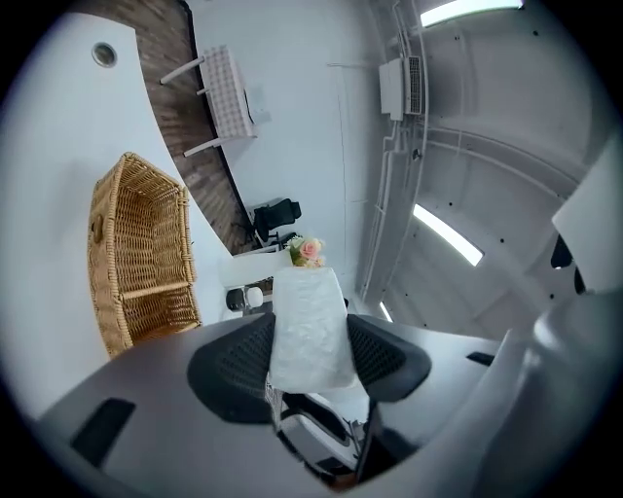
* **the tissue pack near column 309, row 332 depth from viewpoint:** 0.1 meters
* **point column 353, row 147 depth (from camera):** 2.3 meters
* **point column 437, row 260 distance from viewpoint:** 2.5 meters
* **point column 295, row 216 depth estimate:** 2.7 meters
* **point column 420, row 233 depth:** 2.9 meters
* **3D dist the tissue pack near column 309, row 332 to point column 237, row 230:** 2.5 meters
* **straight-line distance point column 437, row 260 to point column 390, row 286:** 2.2 meters
